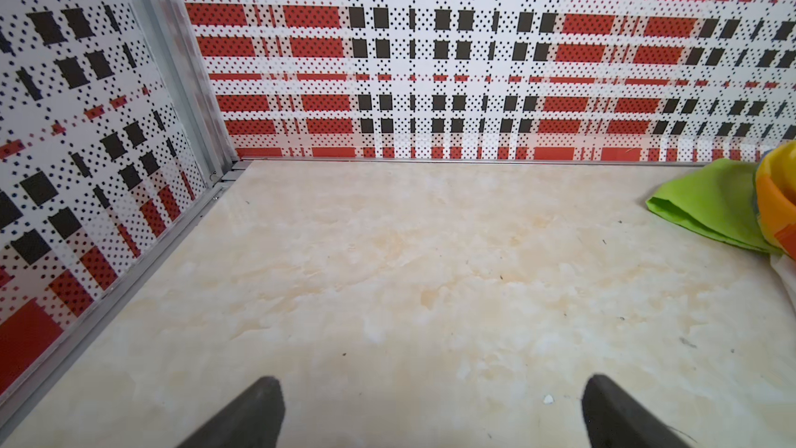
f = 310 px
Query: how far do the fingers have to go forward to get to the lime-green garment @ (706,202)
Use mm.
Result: 262 mm
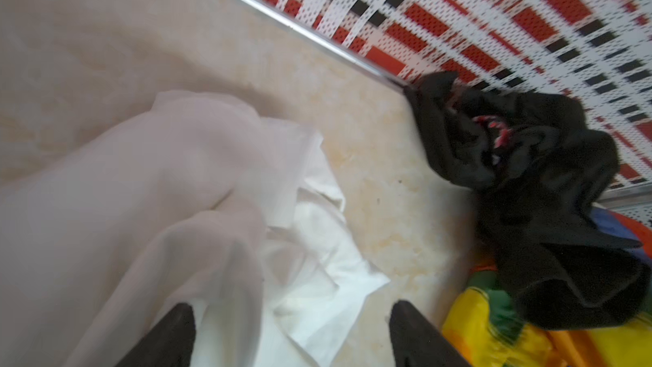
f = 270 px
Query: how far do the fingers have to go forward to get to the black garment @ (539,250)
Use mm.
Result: 137 mm
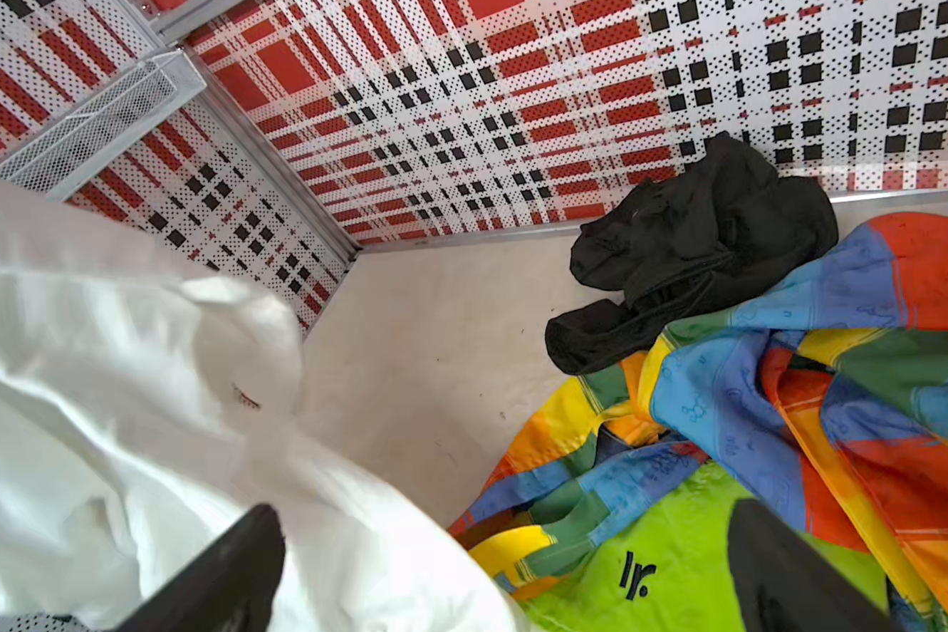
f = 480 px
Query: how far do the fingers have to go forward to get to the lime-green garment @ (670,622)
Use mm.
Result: 131 mm
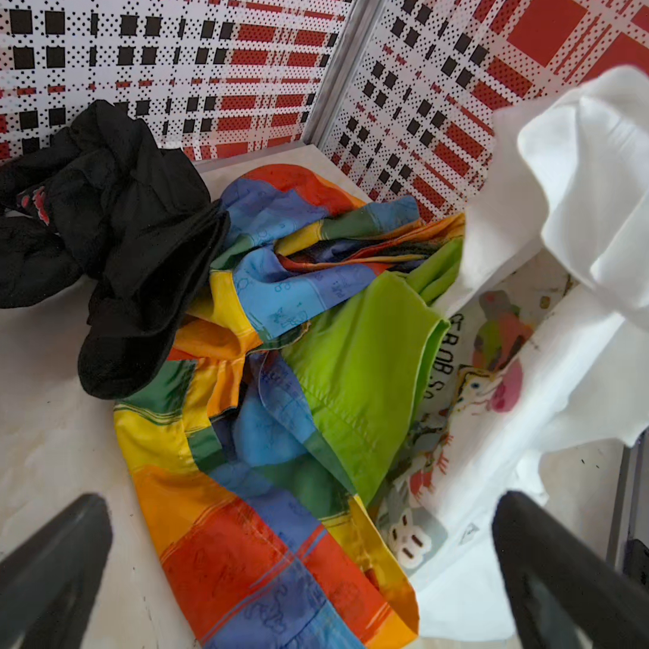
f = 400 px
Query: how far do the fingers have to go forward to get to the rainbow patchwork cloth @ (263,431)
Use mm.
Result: 190 mm
